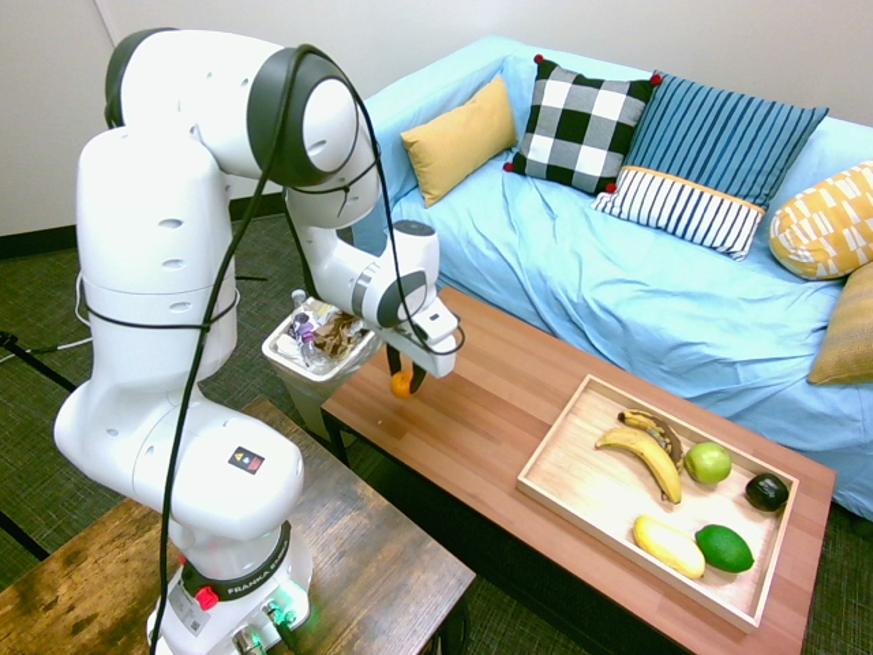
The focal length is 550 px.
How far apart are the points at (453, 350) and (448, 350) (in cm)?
1.6
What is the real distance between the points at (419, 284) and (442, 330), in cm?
12.4
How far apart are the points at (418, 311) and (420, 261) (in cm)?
7.7
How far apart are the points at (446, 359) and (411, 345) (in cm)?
7.6
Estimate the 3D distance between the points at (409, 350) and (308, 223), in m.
0.365
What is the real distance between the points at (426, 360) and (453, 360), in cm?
4.8
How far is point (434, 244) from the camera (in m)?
0.860
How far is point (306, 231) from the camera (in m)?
0.720
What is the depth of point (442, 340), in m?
0.933
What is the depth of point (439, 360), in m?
0.936
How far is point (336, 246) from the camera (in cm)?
79.3
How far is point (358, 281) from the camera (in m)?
0.812
